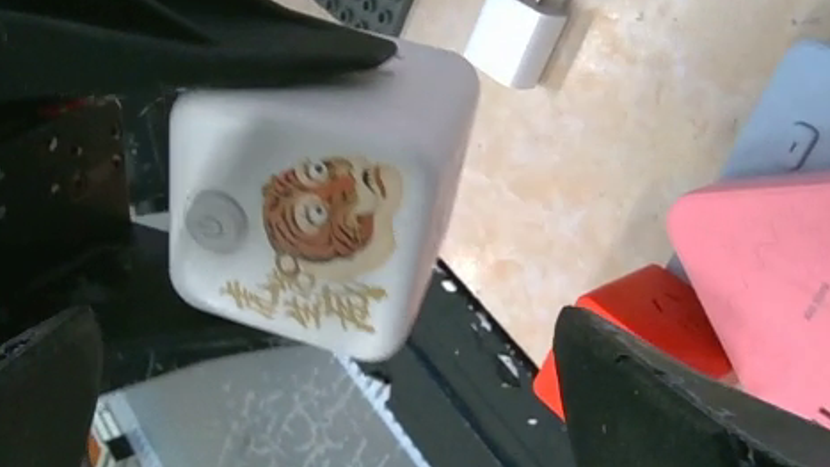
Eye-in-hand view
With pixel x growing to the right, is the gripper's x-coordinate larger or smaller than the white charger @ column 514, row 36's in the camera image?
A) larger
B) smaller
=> B
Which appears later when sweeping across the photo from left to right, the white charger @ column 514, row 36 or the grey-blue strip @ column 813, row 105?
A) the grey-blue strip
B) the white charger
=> A
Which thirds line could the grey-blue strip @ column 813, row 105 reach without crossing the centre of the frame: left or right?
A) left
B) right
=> B
